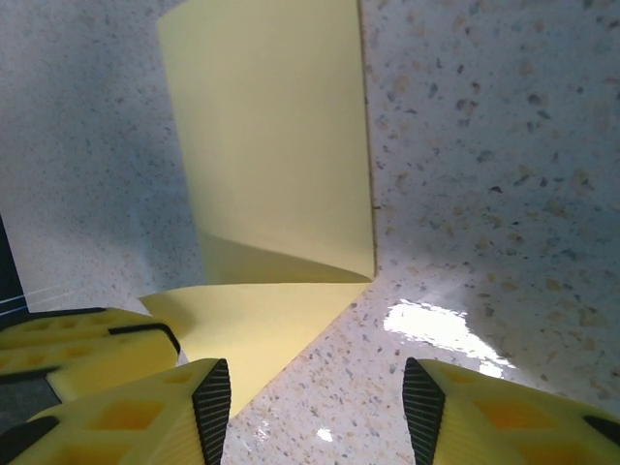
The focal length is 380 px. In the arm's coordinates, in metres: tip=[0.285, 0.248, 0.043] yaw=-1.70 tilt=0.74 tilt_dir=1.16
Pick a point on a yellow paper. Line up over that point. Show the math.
Yellow paper: pixel (265, 77)
Spot straight below the gripper: (391, 323)
Offset right in the image ≈ -0.050 m
Offset up in the image ≈ 0.076 m
Image right, in the arm's axes = (cos(yaw), sin(yaw)) = (cos(-1.70), sin(-1.70)) = (-0.129, -0.992)
Image up, in the arm's axes = (-sin(yaw), cos(yaw)) = (0.992, -0.129)
Move = offset right × image right + offset up × image up = -0.050 × (-0.129, -0.992) + 0.076 × (0.992, -0.129) = (0.082, 0.040) m
Target = tip + move = (0.285, 0.248) + (0.082, 0.040) = (0.367, 0.288) m
Distance to move = √(0.082² + 0.040²) = 0.091 m
Lined up already (within 0.02 m)? 0.091 ≥ 0.02, so no
